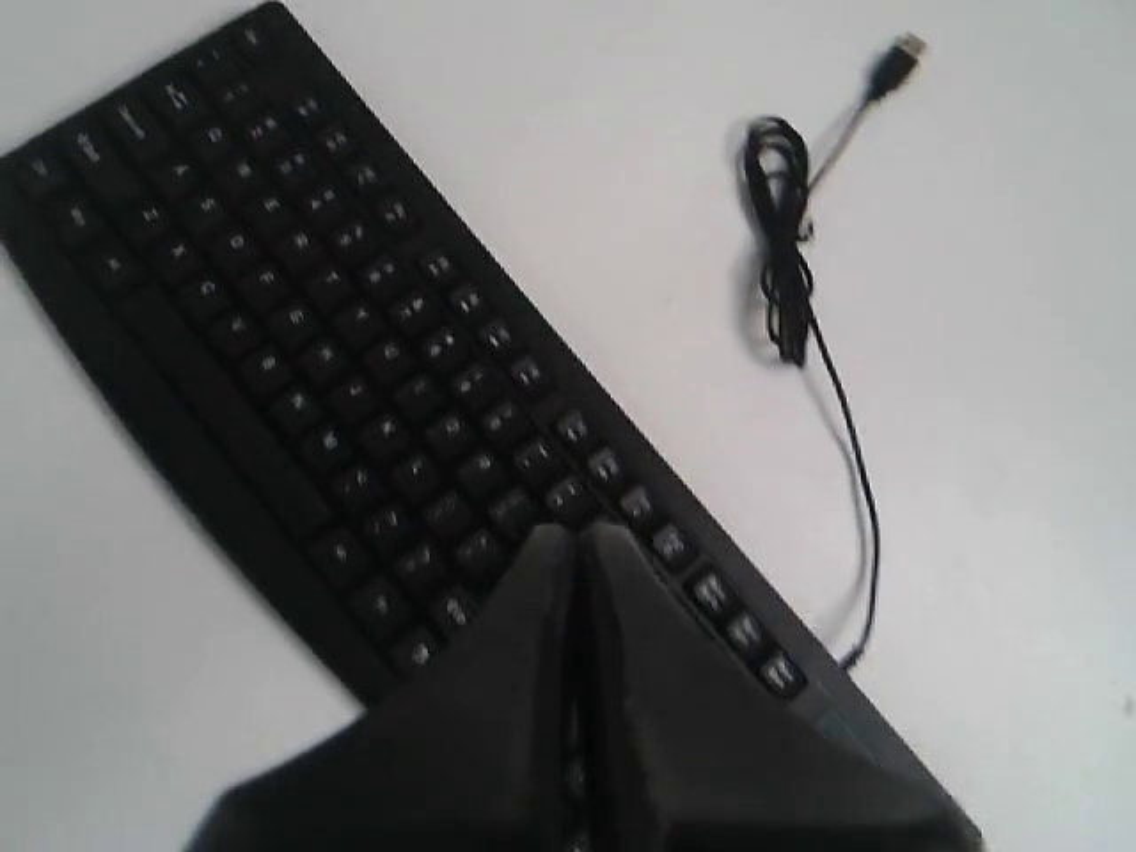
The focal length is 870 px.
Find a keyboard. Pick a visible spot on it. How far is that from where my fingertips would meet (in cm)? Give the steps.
Where the fingertips would meet: pixel (577, 636), depth: about 12.0 cm
Keyboard: pixel (361, 407), depth: about 33.2 cm
Ahead = object depth - fingertip depth = 33.2 - 12.0 = 21.2 cm
Right of the fingertips: about -7.9 cm
Down from the fingertips: about -2.8 cm
Distance = sqrt(ahead^2 + right^2 + down^2) = sqrt(21.2^2 + (-7.9)^2 + (-2.8)^2) = 22.8 cm
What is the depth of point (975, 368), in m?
0.392
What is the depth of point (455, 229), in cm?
35.4
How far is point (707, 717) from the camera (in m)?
0.069
